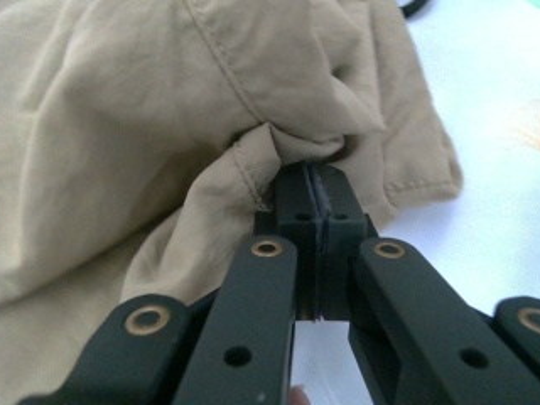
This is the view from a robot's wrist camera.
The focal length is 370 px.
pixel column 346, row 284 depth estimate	82 mm
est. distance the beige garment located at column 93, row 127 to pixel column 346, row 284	73 mm
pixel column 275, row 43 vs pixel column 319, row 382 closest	Pixel column 275, row 43
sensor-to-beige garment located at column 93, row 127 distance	94 mm
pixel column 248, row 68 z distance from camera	87 mm
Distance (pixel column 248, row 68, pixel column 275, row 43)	8 mm
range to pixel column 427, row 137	112 mm
